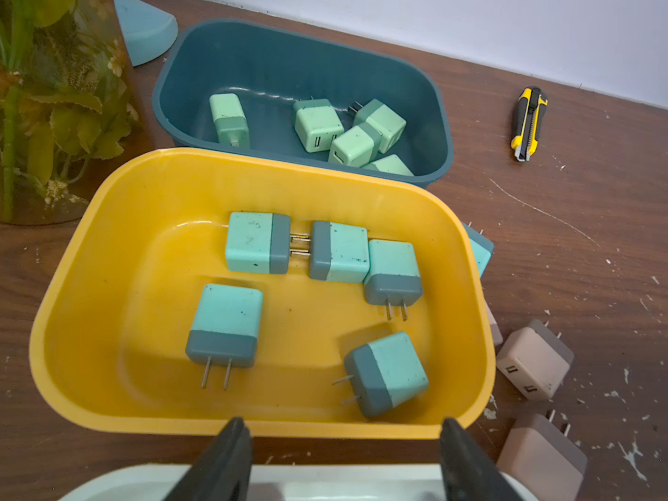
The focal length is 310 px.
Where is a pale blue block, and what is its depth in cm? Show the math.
Position in the image: (250, 231)
Opposite edges: (247, 272), (250, 213)
Apparent size = √((250 - 247)² + (272 - 213)²) = 59 px
Real size ≈ 4.3 cm
Depth = focal length × real size / apparent size = 310 × 4.3 / 59 = 22.6 cm
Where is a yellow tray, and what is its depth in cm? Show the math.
Position in the image: (116, 375)
Opposite edges: (48, 288), (482, 298)
Apparent size = √((482 - 48)² + (298 - 288)²) = 434 px
Real size ≈ 24.4 cm
Depth = focal length × real size / apparent size = 310 × 24.4 / 434 = 17.4 cm
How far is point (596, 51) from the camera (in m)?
0.52
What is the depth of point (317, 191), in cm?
24.4
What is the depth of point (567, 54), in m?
0.53
